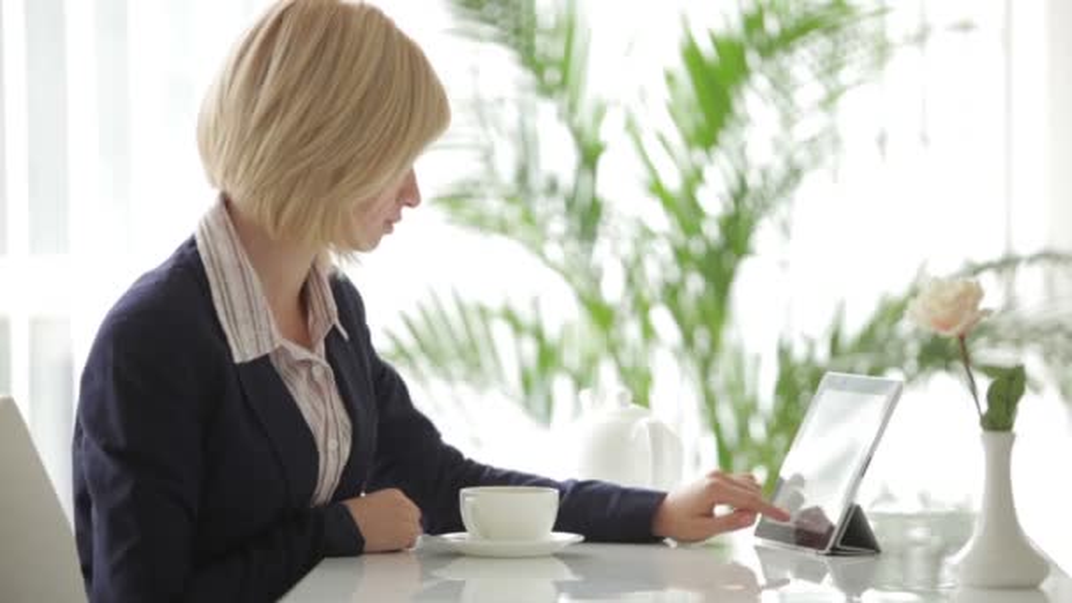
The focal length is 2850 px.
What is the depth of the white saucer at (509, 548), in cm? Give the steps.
Edges: (438, 542), (583, 540)
Real size ~ 14.5 cm
Size in pixels = sqrt((583 - 438)**2 + (542 - 540)**2) = 145 px
Depth = focal length * real size / size in pixels = 2850 * 14.5 / 145 = 285.0 cm
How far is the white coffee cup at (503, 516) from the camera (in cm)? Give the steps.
Edges: (459, 509), (558, 509)
Real size ~ 10.0 cm
Size in pixels = 558 - 459 = 99 px
Depth = focal length * real size / size in pixels = 2850 * 10.0 / 99 = 287.9 cm
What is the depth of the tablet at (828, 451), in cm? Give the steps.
Edges: (842, 372), (817, 553)
Real size ~ 18.8 cm
Size in pixels = sqrt((842 - 817)**2 + (553 - 372)**2) = 183 px
Depth = focal length * real size / size in pixels = 2850 * 18.8 / 183 = 292.8 cm
